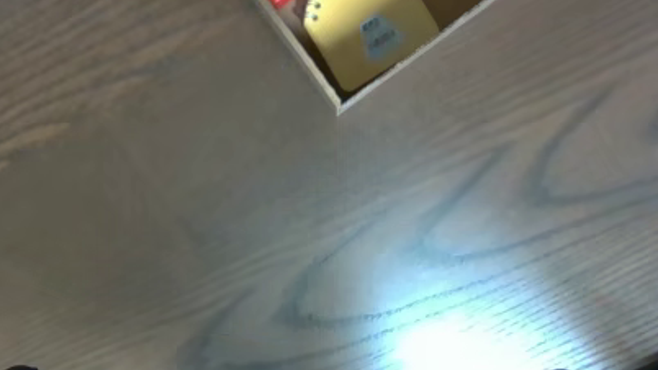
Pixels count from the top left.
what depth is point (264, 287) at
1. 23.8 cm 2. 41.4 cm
2
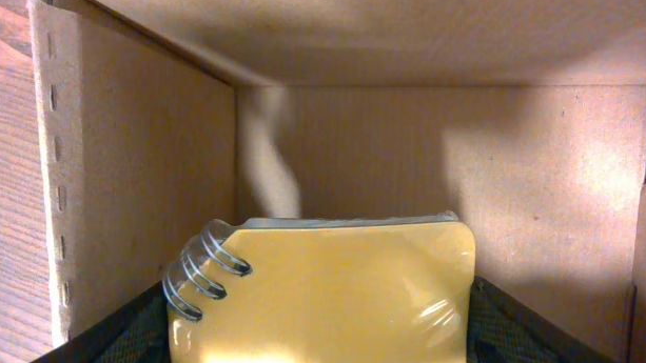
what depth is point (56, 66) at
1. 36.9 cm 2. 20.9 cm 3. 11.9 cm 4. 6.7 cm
4
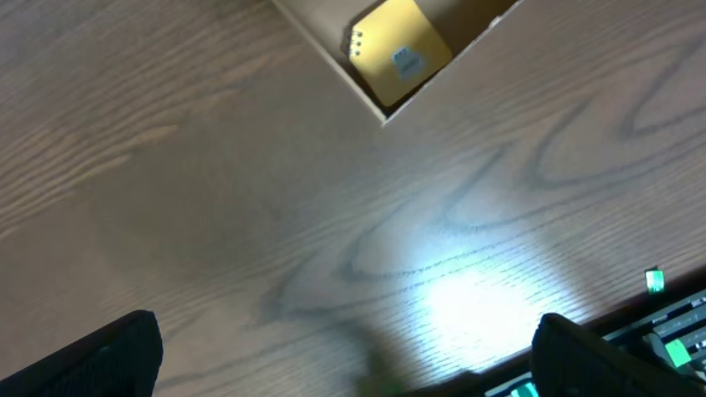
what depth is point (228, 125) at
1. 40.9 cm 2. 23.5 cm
1
